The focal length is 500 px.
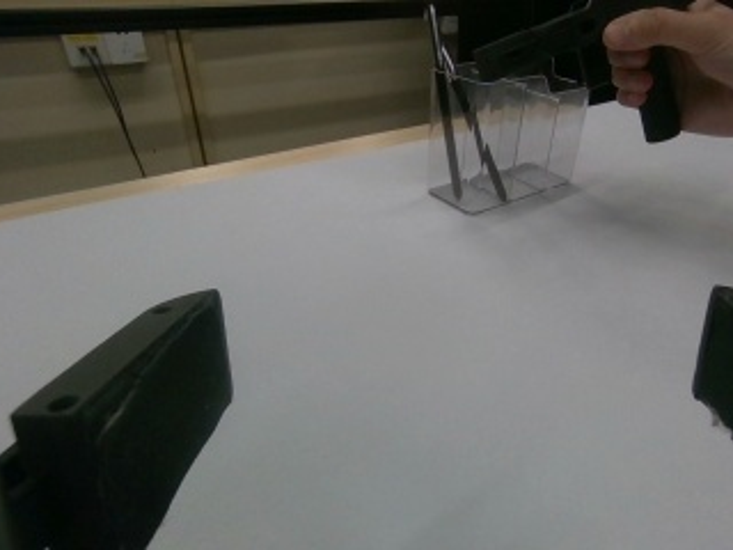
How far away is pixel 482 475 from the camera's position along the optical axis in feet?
0.63

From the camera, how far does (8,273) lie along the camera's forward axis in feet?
1.07

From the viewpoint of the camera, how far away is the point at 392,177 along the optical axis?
0.45 metres

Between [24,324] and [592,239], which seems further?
[592,239]

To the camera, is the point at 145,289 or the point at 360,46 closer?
the point at 145,289

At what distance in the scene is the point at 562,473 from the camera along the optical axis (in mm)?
192

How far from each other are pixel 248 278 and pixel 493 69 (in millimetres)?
218

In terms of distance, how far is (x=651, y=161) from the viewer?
47.6 cm

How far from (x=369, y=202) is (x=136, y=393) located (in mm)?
348

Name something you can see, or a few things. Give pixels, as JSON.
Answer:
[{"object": "clear acrylic holder", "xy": [527, 127]}]

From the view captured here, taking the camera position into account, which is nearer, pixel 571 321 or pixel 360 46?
pixel 571 321

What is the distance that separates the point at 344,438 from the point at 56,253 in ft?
0.83

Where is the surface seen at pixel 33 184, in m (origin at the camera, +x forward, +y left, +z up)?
(1.315, 0.826, 0.226)

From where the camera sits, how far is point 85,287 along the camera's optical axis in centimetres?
31.4

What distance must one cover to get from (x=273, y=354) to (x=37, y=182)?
133.9cm

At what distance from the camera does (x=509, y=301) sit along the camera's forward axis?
28.9 cm

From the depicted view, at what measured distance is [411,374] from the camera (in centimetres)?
24.1

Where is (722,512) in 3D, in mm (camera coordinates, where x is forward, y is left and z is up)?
(173, -133, -89)
